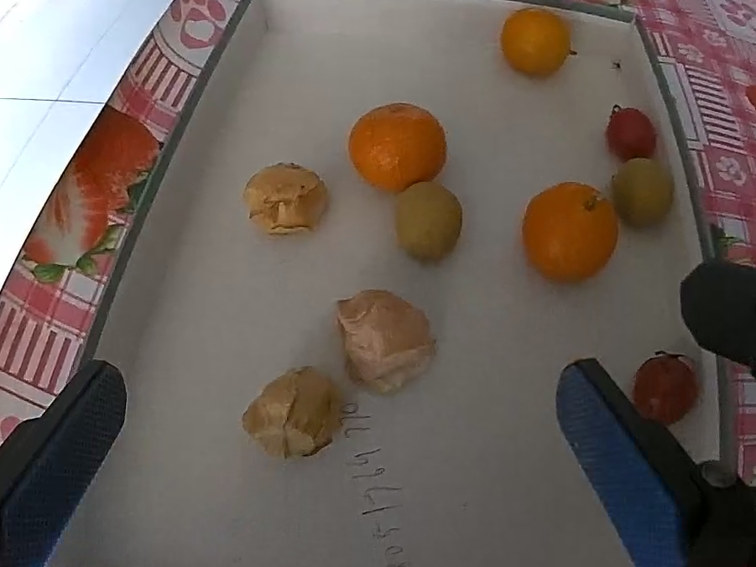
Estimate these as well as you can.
Is the breadth of the large orange at [396, 143] smaller than 5 cm? (yes/no)
yes

Quick one: depth of the white tray at [247, 559]? [centimetres]
approx. 13.8 cm

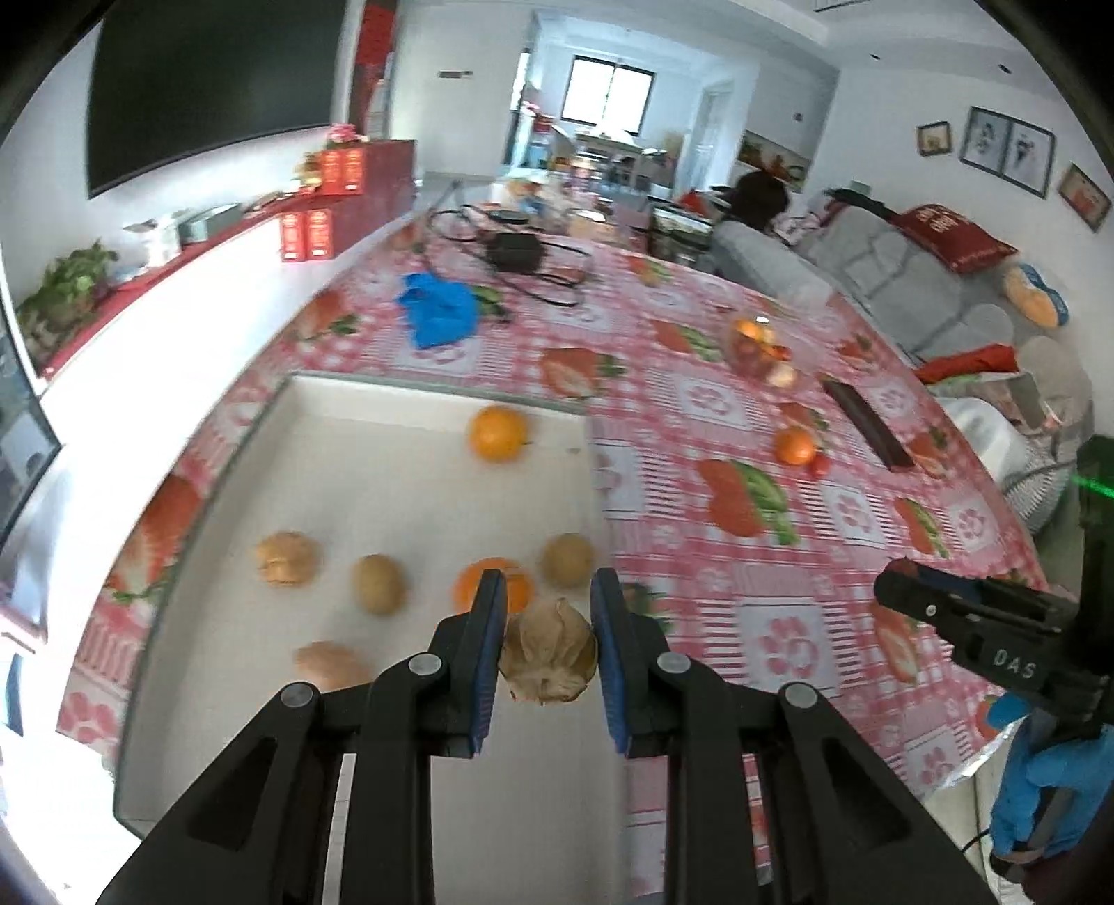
Is the breadth of the tan husked fruit at [566, 557] smaller than 4 cm? (yes/no)
yes

Quick one: depth of the white tray at [369, 466]? [centimetres]
approx. 24.8 cm

